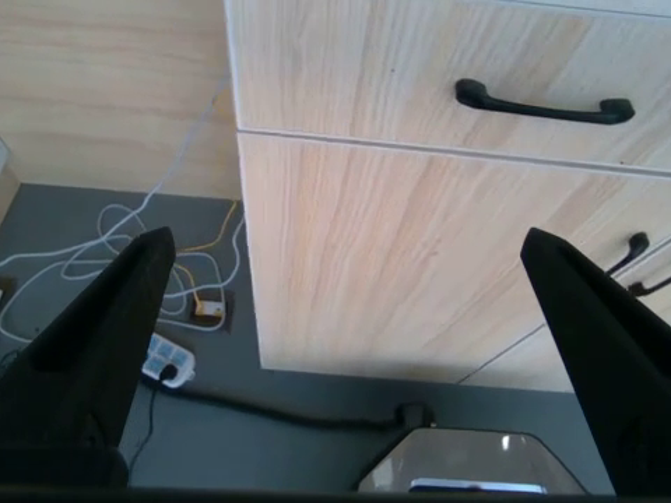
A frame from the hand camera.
The point at (45,270) is how far from the camera in centimetres?
Answer:
103.9 cm.
how far away is the drawers at pixel (459,210) from the power strip at pixel (169,358)
In centimetres, please.
Answer:
76.0 cm.
Give an estimate of the distance between the point at (624,132) and the point at (495,347). In centimetres, please.
Answer:
51.4 cm.
How far away from the viewer does the power strip at pixel (169,358) sit in centimetres?
Answer:
97.9 cm.
Camera distance of the drawers at pixel (459,210) in centimetres?
Answer:
44.8 cm.
i need the depth for the point at (495,347)
In centimetres, please.
Answer:
79.9 cm.
What's the depth to the point at (298,126) in centimetres?
Answer:
35.5 cm.
Tell me the distance from the viewpoint to the point at (537,125). In centimetres, please.
Answer:
35.1 cm.
